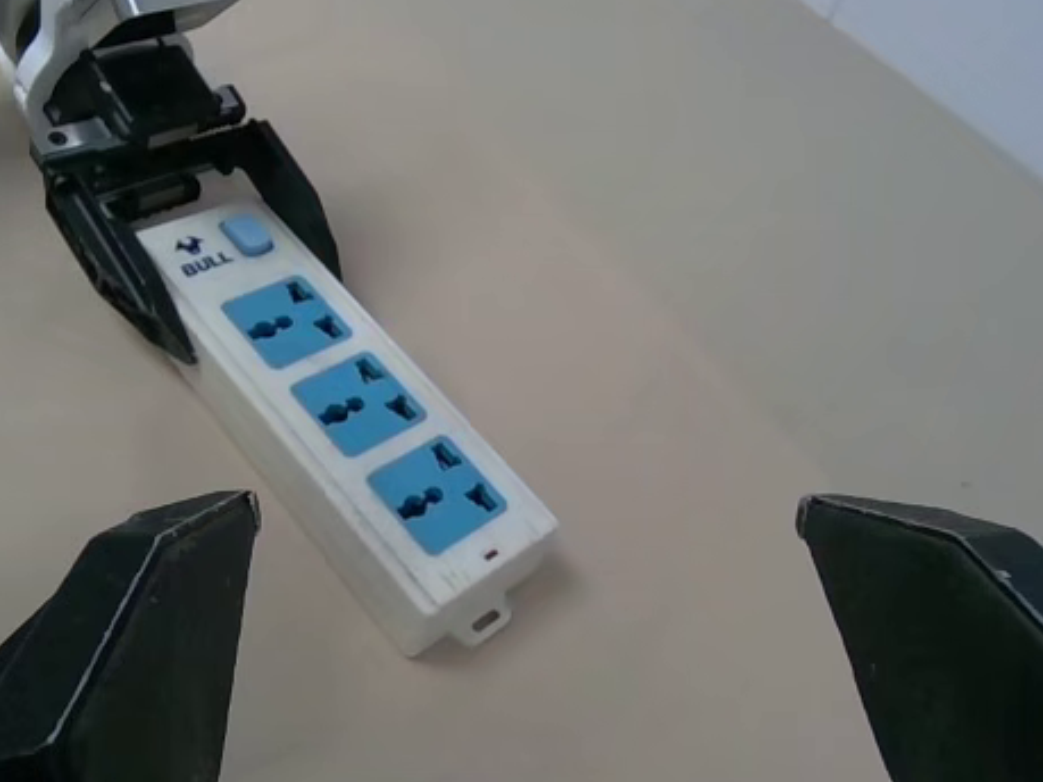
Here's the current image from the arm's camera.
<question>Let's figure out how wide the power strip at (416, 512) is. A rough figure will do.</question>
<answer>6 cm</answer>
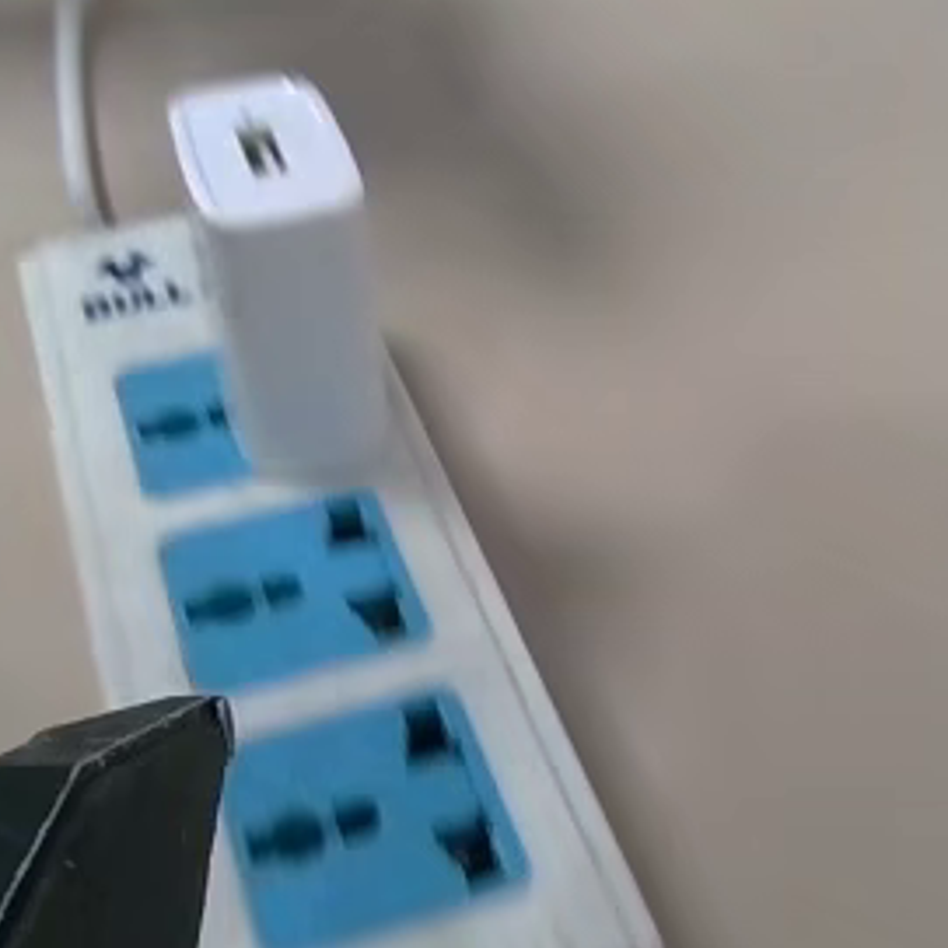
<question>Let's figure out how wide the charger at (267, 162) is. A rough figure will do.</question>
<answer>2 cm</answer>
